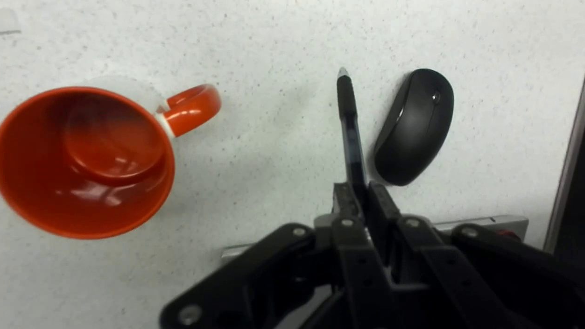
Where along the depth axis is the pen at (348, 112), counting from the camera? 0.198 m
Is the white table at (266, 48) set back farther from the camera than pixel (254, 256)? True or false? true
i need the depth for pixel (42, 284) 0.281 m
